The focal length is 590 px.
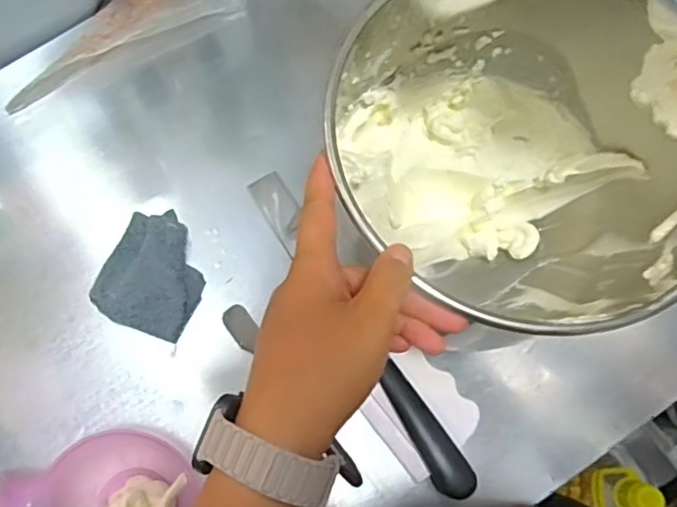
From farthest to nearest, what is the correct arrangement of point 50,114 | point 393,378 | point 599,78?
point 50,114 > point 393,378 > point 599,78

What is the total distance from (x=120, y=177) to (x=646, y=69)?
764 mm

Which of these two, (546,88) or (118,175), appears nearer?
(546,88)

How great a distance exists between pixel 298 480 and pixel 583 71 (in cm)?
35.8

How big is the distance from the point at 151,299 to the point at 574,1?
36.7 cm

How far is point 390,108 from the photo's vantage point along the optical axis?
1.617 ft

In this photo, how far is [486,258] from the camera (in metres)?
0.541

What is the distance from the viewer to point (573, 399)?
1434 mm

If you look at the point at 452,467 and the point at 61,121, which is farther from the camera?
the point at 61,121

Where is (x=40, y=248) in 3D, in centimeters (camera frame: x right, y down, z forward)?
(-26.8, -0.4, 49.7)

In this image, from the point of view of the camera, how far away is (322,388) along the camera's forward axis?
258 millimetres

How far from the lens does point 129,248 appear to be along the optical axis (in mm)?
489

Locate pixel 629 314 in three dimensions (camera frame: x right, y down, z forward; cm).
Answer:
(14.4, 3.3, 33.3)

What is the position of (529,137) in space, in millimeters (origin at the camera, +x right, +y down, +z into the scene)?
(151, -94, 535)

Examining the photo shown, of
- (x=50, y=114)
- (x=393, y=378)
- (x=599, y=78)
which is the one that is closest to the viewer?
(x=599, y=78)

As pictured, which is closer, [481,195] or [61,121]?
[481,195]

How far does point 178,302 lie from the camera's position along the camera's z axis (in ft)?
1.623

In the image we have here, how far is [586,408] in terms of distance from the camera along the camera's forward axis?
56.13 inches

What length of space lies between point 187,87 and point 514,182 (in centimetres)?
40.2

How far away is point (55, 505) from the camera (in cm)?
40.7

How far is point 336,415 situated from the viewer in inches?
10.21

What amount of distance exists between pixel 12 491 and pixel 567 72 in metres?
0.504

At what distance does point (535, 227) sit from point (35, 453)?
1.504 feet
